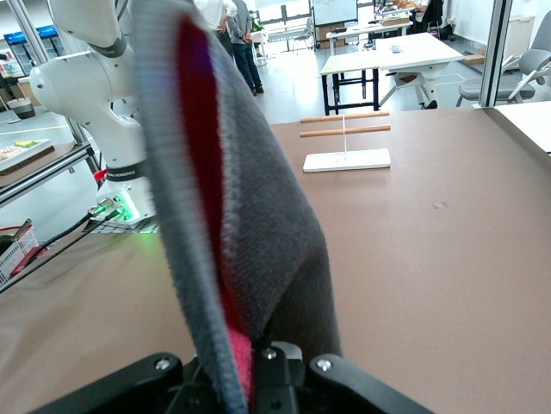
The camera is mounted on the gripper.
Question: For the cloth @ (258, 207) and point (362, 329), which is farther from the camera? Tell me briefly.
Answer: Point (362, 329) is the farther one.

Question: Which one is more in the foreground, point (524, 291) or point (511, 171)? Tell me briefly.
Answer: Point (524, 291) is closer to the camera.

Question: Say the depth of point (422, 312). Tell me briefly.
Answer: Roughly 48.0 cm.

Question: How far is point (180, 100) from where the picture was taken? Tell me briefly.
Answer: Around 10.1 cm.

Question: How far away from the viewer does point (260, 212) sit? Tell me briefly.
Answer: 12.5 cm, roughly.

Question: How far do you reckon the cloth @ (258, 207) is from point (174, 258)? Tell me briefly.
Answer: Roughly 3.8 cm.

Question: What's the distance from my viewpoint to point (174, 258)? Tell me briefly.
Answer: Maybe 10.0 cm.

